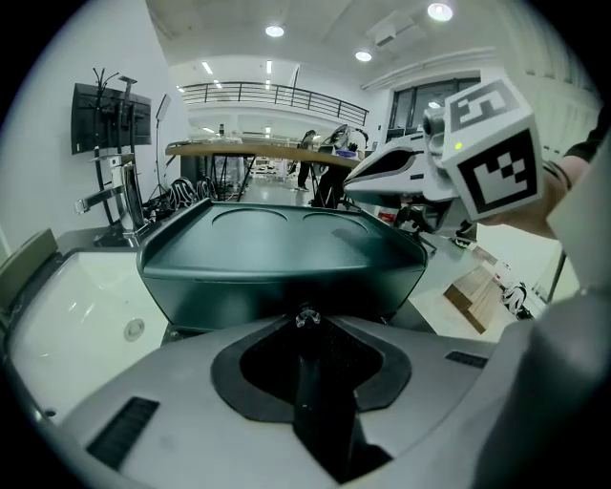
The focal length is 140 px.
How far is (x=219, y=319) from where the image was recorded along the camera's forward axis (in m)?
0.102

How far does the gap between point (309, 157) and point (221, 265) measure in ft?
1.959

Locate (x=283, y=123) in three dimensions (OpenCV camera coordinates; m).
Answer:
(-0.907, -4.516, 4.493)

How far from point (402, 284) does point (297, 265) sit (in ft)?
0.348

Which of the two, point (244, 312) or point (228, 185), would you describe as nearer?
point (244, 312)

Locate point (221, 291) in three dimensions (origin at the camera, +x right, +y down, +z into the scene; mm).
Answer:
(-60, 34, 89)

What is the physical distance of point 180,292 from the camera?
7.7 centimetres

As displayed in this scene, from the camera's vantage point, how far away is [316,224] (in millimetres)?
151

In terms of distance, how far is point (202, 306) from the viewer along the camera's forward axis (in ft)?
0.303

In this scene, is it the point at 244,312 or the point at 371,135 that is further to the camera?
the point at 371,135

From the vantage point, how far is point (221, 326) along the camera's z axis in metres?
0.104

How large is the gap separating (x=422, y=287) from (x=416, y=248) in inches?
54.04

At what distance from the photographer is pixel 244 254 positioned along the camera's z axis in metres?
0.105

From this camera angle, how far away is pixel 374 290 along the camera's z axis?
0.116 m

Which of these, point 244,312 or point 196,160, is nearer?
point 244,312

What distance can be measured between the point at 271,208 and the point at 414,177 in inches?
6.69

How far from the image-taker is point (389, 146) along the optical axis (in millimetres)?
138

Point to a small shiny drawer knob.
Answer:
(305,316)
